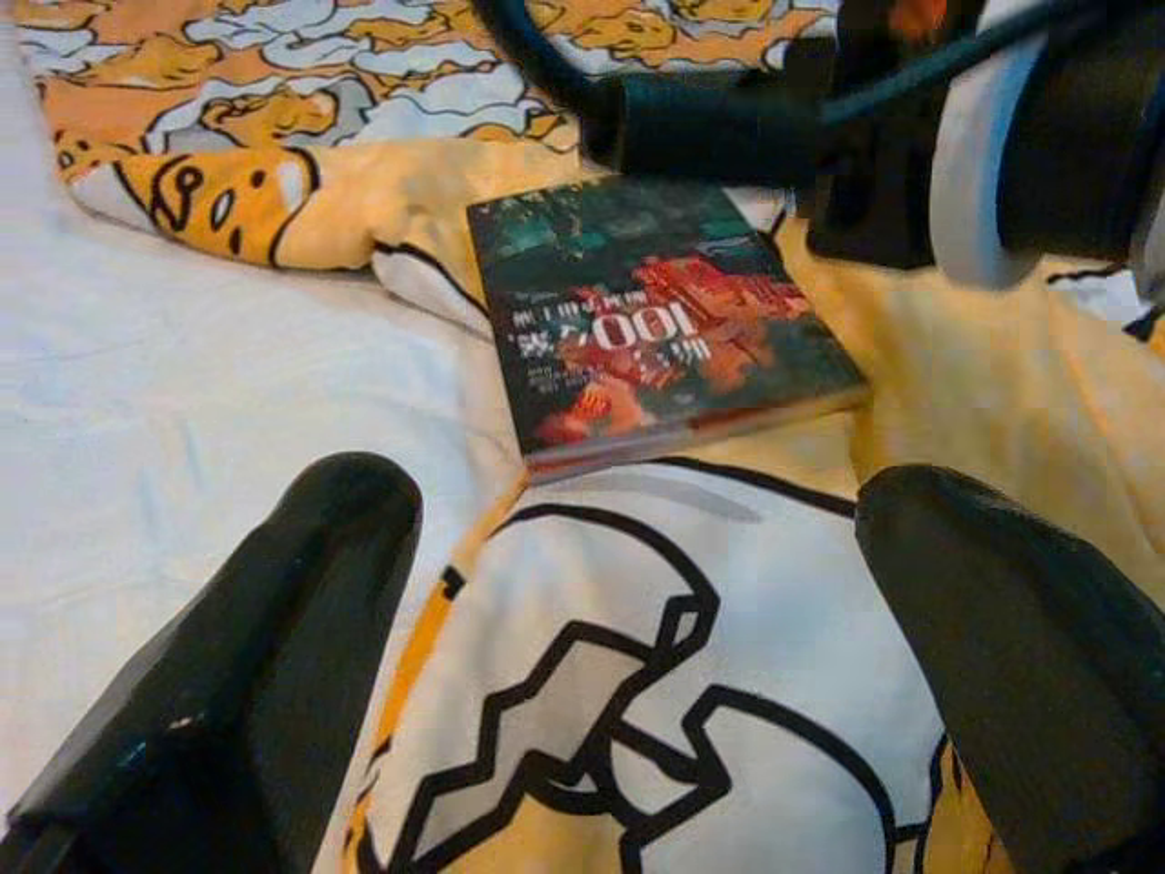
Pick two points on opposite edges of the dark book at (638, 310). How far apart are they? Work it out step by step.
Actual span ≈ 13.9 cm
Opposite edges: (496, 344), (788, 276)
Span in pixels = √((788 − 496)² + (344 − 276)²) = 300 px
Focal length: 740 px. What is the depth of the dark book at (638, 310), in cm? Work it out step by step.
Depth = focal length × actual span ÷ span in pixels = 740 × 13.9 ÷ 300 = 34.3 cm
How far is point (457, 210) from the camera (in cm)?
40.3
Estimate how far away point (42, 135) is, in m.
0.568
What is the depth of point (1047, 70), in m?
0.127
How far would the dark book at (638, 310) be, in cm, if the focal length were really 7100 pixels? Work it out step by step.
Depth = focal length × actual span ÷ span in pixels = 7100 × 13.9 ÷ 300 = 329.0 cm
